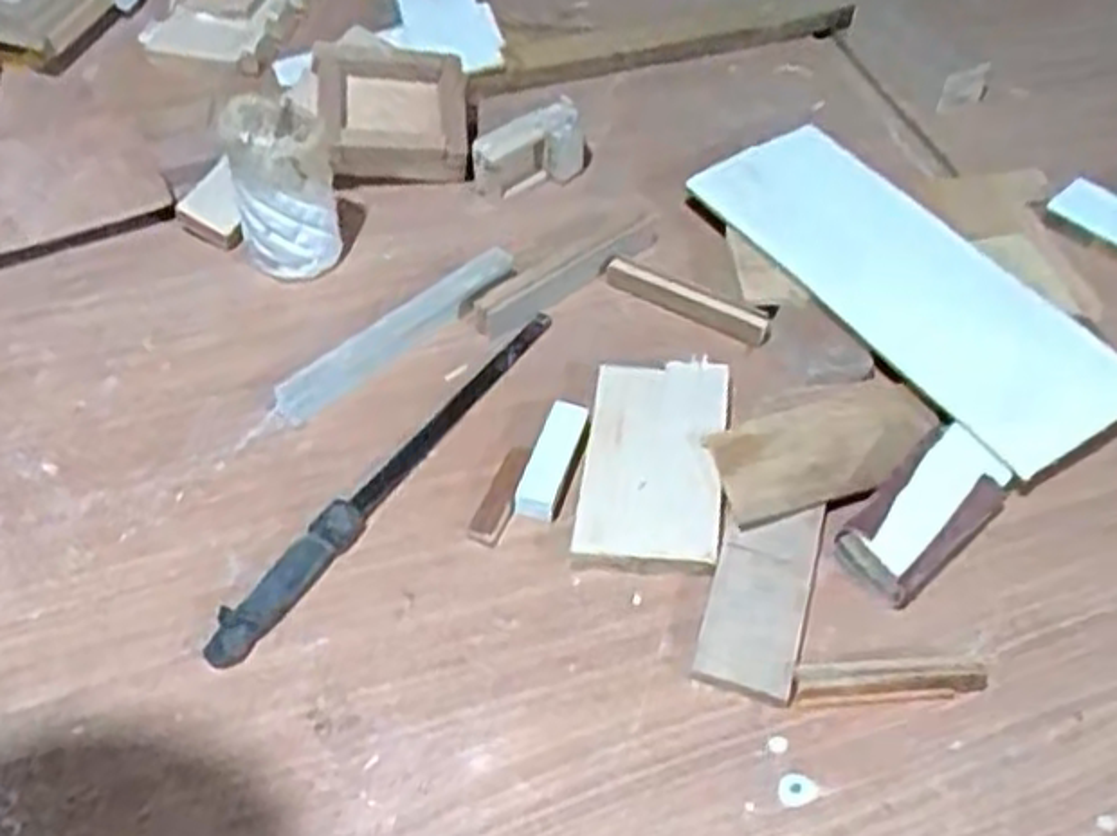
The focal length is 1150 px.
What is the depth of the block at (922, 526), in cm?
64.5
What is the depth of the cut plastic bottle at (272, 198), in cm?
76.5
